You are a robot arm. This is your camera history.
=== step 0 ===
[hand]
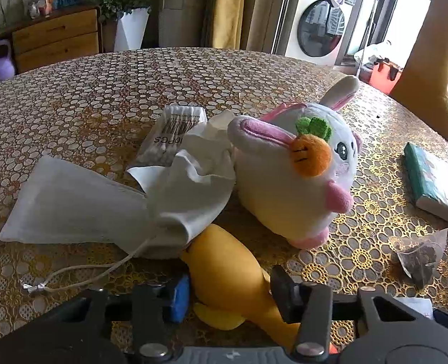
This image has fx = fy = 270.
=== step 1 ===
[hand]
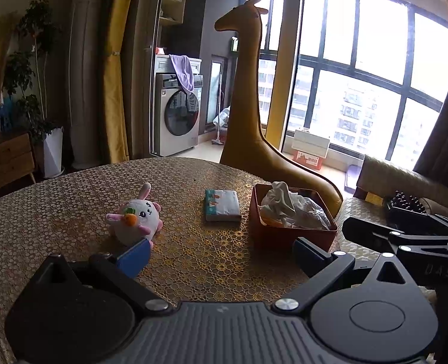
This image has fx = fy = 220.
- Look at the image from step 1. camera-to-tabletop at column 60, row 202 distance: 19.4 inches
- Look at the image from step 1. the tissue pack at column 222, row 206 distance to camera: 21.2 inches
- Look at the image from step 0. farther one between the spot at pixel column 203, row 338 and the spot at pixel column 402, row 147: the spot at pixel column 402, row 147
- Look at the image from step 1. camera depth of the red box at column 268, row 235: 16.7 inches
